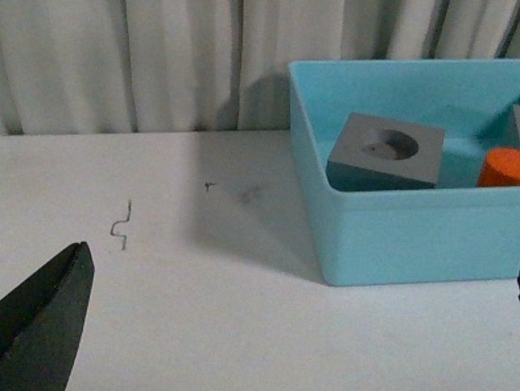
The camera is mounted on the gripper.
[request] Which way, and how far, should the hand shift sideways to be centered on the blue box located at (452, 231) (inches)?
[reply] right by 5.7in
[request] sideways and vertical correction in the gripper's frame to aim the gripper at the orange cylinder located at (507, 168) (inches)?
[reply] right by 8.0in; down by 6.5in
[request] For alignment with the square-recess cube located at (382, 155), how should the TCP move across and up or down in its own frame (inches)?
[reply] right by 4.3in; down by 7.0in
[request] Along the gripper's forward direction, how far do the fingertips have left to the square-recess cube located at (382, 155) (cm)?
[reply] 31.9cm
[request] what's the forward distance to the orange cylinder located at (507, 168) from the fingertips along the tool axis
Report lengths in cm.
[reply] 28.0cm
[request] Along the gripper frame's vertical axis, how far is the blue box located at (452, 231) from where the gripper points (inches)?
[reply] down by 7.5in
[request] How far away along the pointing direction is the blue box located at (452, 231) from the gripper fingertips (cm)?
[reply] 23.1cm
